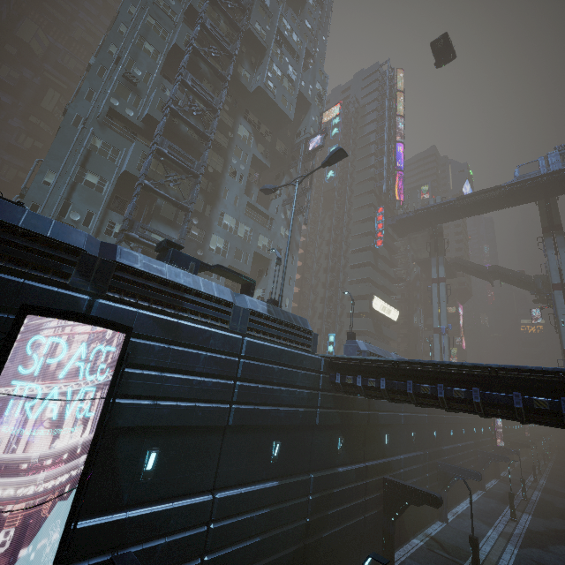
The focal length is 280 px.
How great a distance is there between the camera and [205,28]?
28562mm

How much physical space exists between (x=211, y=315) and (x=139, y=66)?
2695 centimetres

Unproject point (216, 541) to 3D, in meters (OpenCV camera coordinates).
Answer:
(-2.44, 9.62, 10.48)

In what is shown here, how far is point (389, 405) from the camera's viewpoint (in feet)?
72.4

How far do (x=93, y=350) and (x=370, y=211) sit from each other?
51345 mm

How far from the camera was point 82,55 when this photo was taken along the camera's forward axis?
52250 mm

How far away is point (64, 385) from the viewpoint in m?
7.91

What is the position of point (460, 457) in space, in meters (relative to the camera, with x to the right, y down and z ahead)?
(21.35, 21.03, 33.91)

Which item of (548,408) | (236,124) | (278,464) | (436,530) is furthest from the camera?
(236,124)

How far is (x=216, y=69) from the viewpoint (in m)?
28.9

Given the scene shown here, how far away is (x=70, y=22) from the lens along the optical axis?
54156 mm

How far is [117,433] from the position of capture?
880 cm

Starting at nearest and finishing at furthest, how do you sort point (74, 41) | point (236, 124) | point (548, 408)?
point (548, 408), point (236, 124), point (74, 41)

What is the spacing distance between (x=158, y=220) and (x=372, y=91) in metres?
62.8

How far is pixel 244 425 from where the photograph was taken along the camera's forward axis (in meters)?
12.0

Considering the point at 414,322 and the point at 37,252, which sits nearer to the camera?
the point at 37,252

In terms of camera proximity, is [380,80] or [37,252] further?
[380,80]

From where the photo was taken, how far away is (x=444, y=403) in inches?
497

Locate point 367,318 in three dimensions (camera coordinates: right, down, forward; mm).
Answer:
(13806, 5794, 45781)

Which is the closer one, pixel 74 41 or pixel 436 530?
pixel 436 530

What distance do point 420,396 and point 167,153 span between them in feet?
82.9

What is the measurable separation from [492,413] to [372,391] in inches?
201

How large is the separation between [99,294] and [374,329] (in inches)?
1742
